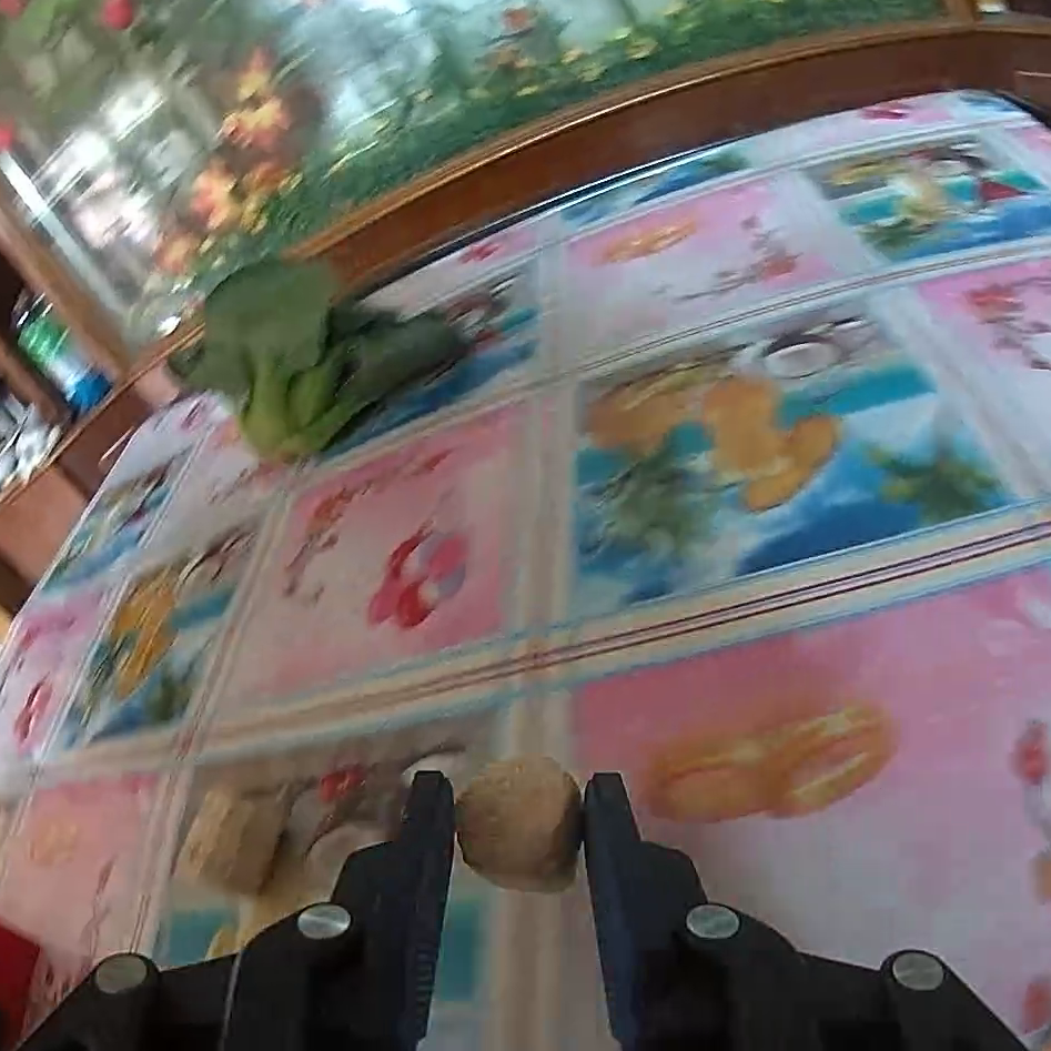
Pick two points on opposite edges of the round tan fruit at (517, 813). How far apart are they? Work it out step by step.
Physical size ≈ 2.5 cm
Opposite edges: (516, 890), (519, 755)
Size in pixels = √((519 - 516)² + (890 - 755)²) = 135 px
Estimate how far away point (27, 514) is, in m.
1.302
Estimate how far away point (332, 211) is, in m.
1.043
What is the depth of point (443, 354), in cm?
35.2
